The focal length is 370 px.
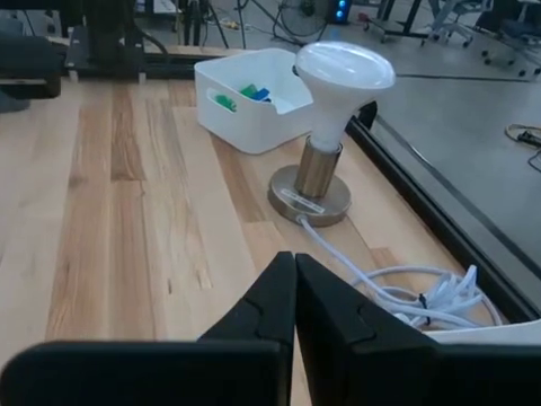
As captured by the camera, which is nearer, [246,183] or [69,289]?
[69,289]

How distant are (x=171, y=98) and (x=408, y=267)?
1.424ft

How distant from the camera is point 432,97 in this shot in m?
3.29

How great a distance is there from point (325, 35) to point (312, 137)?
4047 mm

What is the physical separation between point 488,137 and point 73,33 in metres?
3.01

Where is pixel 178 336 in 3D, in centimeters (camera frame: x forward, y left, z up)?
(28.5, 7.3, -10.5)

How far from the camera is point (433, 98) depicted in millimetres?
3274

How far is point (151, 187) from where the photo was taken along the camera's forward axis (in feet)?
1.36

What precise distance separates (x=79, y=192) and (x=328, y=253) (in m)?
0.27

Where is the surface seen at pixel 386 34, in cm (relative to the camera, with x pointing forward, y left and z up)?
(434.4, -135.4, 198.1)

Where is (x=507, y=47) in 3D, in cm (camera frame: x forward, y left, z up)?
(464.4, -295.9, 193.6)

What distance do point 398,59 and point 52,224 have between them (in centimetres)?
418.3

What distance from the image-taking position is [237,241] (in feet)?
1.22

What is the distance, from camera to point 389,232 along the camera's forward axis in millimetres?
424

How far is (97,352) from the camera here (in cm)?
3.4

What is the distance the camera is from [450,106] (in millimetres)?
3197

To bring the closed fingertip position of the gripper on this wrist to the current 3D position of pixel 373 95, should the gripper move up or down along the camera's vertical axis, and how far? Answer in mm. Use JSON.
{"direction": "up", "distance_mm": 115}

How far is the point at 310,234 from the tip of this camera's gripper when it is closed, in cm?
29.2

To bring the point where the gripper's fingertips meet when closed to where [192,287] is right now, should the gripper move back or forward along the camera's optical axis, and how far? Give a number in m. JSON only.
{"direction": "forward", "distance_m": 0.213}

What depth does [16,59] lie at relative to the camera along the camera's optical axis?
0.21 m

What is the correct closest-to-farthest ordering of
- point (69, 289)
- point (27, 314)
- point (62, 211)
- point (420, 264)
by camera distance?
point (27, 314)
point (69, 289)
point (62, 211)
point (420, 264)

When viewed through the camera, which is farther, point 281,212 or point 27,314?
point 281,212

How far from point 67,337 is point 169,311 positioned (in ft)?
0.25

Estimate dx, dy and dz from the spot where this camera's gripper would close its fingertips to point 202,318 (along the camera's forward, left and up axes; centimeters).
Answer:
(19.1, 6.4, -7.6)

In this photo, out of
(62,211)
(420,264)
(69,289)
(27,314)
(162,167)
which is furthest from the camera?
(162,167)

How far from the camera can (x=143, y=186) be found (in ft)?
1.35

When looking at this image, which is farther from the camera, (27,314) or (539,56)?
(539,56)
